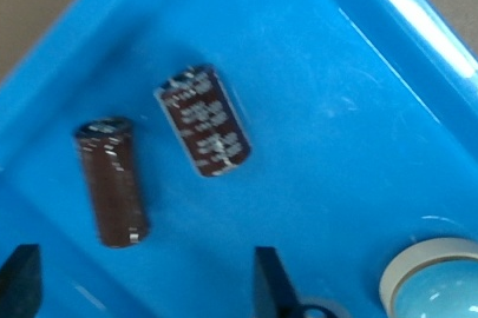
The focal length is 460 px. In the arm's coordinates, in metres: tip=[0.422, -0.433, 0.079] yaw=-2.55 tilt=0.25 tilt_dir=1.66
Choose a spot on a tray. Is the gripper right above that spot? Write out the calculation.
Tray: pixel (390, 141)
Going straight down, the gripper lands at: (174, 174)
Offset right in the image ≈ 0.107 m
Offset up in the image ≈ 0.022 m
Image right, in the arm's axes = (cos(yaw), sin(yaw)) = (cos(-2.55), sin(-2.55)) = (-0.830, -0.558)
Image up, in the arm's axes = (-sin(yaw), cos(yaw)) = (0.558, -0.830)
Move = offset right × image right + offset up × image up = 0.107 × (-0.830, -0.558) + 0.022 × (0.558, -0.830) = (-0.077, -0.078) m
New position = tip + move = (0.422, -0.433) + (-0.077, -0.078) = (0.345, -0.511) m
Length of the move = √((-0.077)² + (-0.078)²) = 0.110 m
Lined up (within 0.02 m)? 0.110 ≥ 0.02, so no
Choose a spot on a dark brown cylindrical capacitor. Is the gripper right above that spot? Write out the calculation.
Dark brown cylindrical capacitor: pixel (104, 139)
Going straight down, the gripper lands at: (174, 174)
Offset right in the image ≈ -0.030 m
Offset up in the image ≈ 0.030 m
Image right, in the arm's axes = (cos(yaw), sin(yaw)) = (cos(-2.55), sin(-2.55)) = (-0.830, -0.558)
Image up, in the arm's axes = (-sin(yaw), cos(yaw)) = (0.558, -0.830)
Move = offset right × image right + offset up × image up = -0.030 × (-0.830, -0.558) + 0.030 × (0.558, -0.830) = (0.042, -0.008) m
New position = tip + move = (0.422, -0.433) + (0.042, -0.008) = (0.464, -0.441) m
Length of the move = √(0.042² + (-0.008)²) = 0.043 m
Lined up (within 0.02 m)? 0.043 ≥ 0.02, so no
